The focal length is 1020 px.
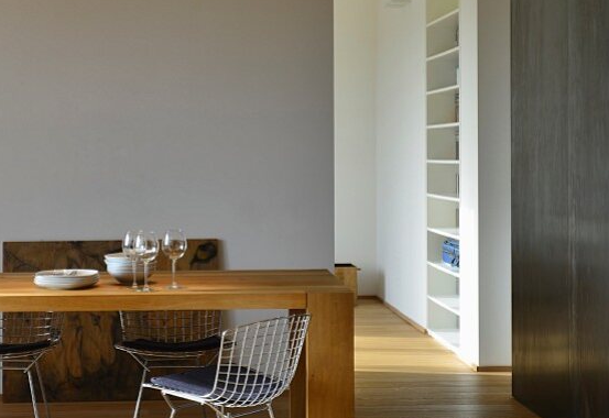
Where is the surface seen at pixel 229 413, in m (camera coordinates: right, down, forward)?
(-0.30, 0.81, 4.10)

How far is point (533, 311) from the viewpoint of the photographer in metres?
5.28

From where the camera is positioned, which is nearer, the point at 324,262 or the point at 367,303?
the point at 324,262

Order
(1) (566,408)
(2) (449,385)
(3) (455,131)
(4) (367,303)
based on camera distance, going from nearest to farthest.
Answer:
(1) (566,408)
(2) (449,385)
(3) (455,131)
(4) (367,303)

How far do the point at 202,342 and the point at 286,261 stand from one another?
123 centimetres

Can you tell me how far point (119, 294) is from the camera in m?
3.79

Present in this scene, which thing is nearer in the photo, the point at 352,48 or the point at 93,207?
the point at 93,207

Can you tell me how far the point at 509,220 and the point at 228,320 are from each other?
1.86 m

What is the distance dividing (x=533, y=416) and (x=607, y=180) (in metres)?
1.44

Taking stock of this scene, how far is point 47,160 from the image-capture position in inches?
215

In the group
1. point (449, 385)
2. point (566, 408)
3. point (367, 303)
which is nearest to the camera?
point (566, 408)

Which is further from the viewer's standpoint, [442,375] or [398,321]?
[398,321]

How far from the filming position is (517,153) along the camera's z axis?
17.9ft

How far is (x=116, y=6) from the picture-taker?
17.9 feet

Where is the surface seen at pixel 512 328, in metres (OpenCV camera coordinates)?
(1.10, 0.63, 5.65)

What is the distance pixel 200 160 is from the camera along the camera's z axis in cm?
558

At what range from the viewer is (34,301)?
3738 mm

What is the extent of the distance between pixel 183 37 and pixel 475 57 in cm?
181

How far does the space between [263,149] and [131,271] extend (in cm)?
175

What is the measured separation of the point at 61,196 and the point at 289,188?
4.10ft

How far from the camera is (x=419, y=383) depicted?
599 cm

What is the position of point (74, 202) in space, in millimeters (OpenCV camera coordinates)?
(-1256, -30, 5511)

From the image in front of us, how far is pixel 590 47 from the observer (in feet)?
14.9
